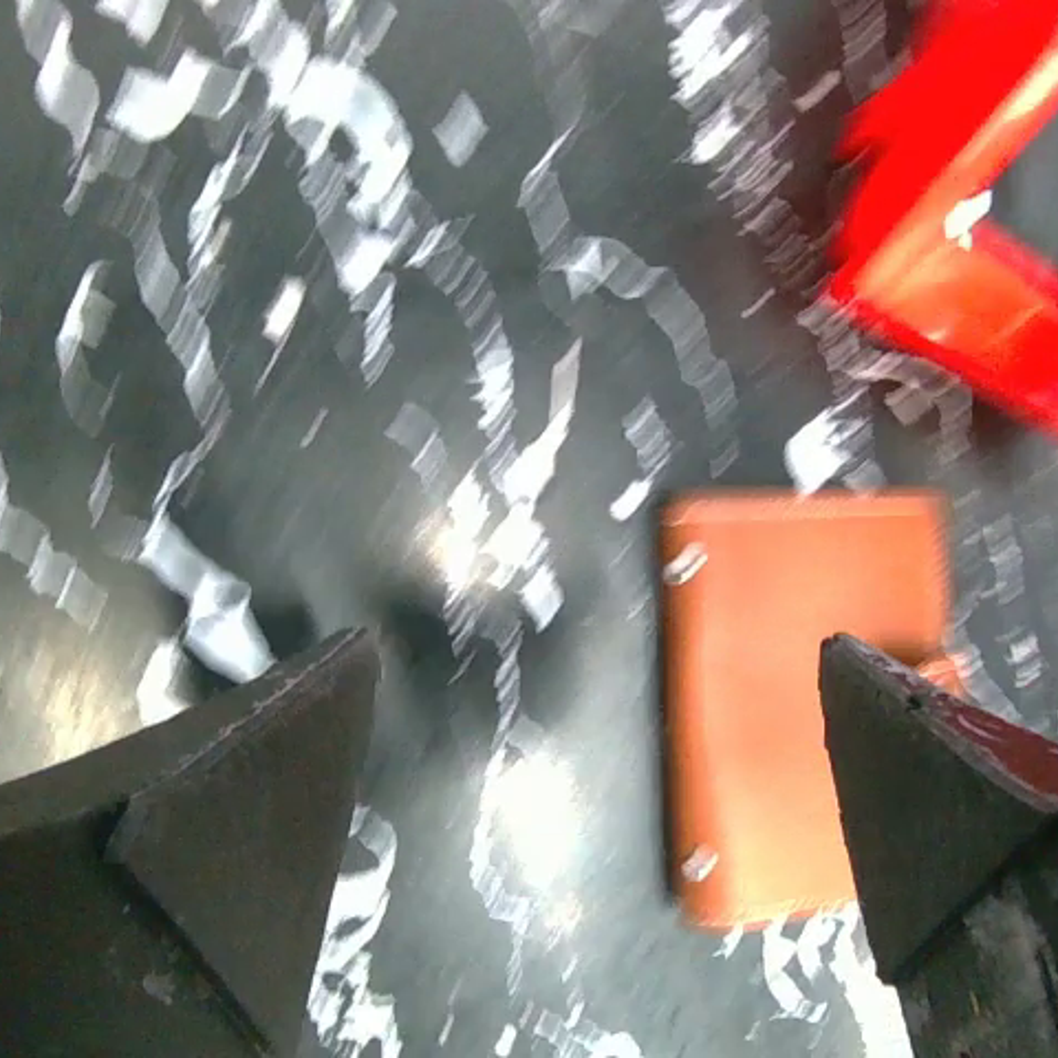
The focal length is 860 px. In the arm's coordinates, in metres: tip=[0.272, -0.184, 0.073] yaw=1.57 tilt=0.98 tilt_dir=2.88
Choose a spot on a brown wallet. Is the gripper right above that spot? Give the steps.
Brown wallet: pixel (770, 574)
Spot straight below the gripper: (503, 632)
Error right in the image ≈ 0.065 m
Error up in the image ≈ 0.015 m
Image right, in the arm's axes = (cos(yaw), sin(yaw)) = (cos(1.57), sin(1.57)) = (0.001, 1.000)
Image up, in the arm's axes = (-sin(yaw), cos(yaw)) = (-1.000, 0.001)
Move = error right × image right + error up × image up = 0.065 × (0.001, 1.000) + 0.015 × (-1.000, 0.001) = (-0.015, 0.065) m
New position = tip + move = (0.272, -0.184) + (-0.015, 0.065) = (0.257, -0.119) m
Distance to move = √((-0.015)² + 0.065²) = 0.067 m
Lined up (within 0.02 m)? 0.067 ≥ 0.02, so no
